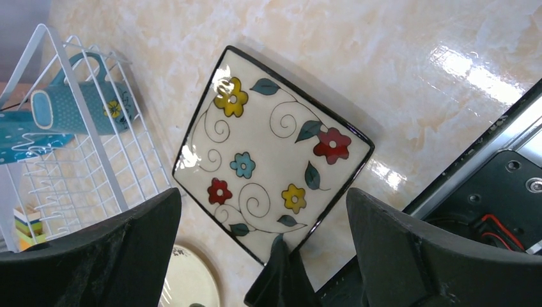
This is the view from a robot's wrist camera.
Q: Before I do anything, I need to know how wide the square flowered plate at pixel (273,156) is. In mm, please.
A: 212 millimeters.
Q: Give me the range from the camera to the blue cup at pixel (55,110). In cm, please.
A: 34.0 centimeters.
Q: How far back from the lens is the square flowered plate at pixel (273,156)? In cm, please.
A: 32.5 centimeters.
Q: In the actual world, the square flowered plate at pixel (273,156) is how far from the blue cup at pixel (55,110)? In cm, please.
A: 27.9 centimeters.
